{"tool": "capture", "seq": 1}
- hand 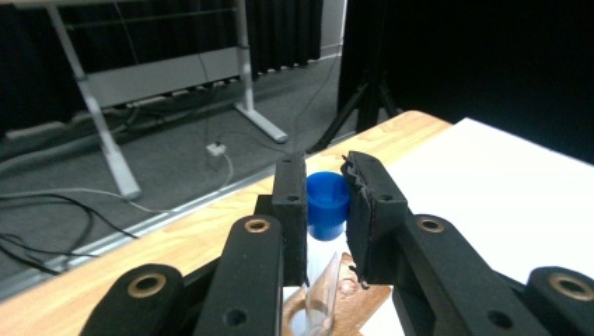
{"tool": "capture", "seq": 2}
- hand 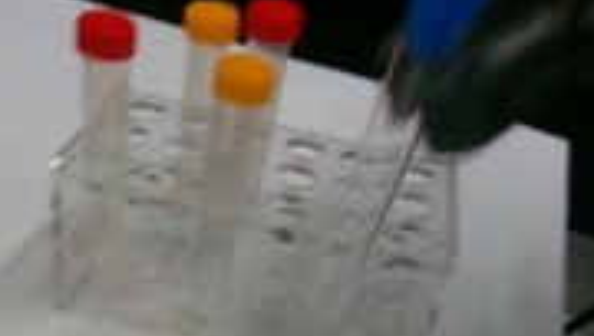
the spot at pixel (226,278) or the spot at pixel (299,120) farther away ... spot at pixel (299,120)
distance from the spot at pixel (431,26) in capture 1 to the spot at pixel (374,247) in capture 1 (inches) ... 49
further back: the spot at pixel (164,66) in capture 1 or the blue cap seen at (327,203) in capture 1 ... spot at pixel (164,66) in capture 1
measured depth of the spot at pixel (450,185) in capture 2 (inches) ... 12
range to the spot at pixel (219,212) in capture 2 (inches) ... 10
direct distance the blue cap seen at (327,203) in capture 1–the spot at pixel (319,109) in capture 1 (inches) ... 71
